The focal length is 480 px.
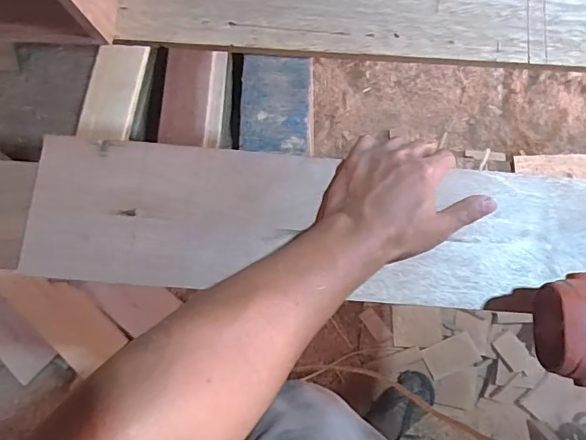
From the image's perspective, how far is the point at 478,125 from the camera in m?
1.232

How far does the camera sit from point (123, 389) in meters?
0.245

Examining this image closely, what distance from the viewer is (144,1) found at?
1.790 ft

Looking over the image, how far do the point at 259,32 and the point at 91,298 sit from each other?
3.078ft

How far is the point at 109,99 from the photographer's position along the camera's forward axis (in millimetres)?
1092

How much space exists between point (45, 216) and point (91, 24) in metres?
0.198

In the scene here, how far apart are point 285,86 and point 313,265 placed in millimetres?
262

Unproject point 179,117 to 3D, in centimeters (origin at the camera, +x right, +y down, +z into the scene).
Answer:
(-25.2, -23.1, 110.2)

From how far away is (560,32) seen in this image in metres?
0.512

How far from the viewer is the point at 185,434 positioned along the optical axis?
25.1 centimetres

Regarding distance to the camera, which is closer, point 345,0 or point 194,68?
point 345,0

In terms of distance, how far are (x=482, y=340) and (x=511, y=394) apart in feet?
0.520

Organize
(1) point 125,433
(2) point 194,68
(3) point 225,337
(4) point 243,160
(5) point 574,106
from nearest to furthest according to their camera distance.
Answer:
(1) point 125,433
(3) point 225,337
(4) point 243,160
(2) point 194,68
(5) point 574,106

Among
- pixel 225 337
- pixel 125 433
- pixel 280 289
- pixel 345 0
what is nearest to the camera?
pixel 125 433

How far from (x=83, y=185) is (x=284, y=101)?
221mm

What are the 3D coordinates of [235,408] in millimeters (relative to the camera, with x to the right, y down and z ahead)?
(-32, 108, 279)

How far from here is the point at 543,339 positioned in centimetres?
38.0

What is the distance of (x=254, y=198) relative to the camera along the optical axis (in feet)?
1.485

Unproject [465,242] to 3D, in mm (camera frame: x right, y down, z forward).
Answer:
(166, 21, 442)

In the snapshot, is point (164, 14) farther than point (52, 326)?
No

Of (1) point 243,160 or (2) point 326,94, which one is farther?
(2) point 326,94

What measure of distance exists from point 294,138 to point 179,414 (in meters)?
0.347

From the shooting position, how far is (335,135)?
127.9cm
